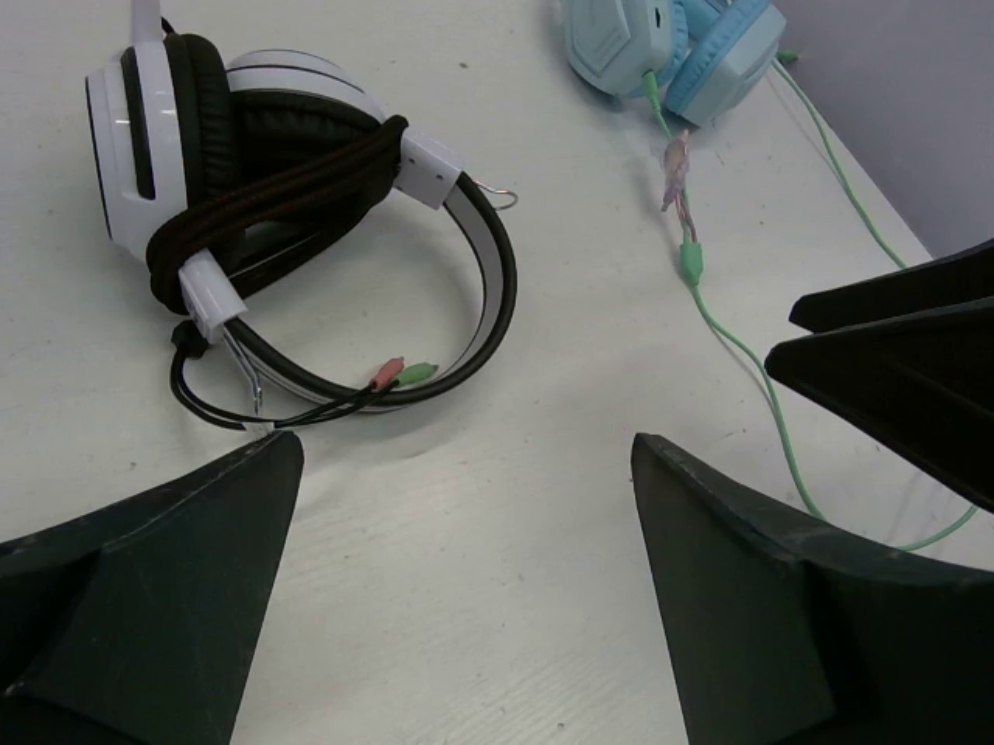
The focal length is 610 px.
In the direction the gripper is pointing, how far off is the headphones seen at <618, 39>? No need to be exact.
39 centimetres from the fingertips.
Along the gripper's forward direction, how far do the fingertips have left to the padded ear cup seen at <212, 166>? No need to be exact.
13 centimetres more.
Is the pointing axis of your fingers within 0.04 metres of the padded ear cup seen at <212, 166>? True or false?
False.
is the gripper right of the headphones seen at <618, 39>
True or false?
False.
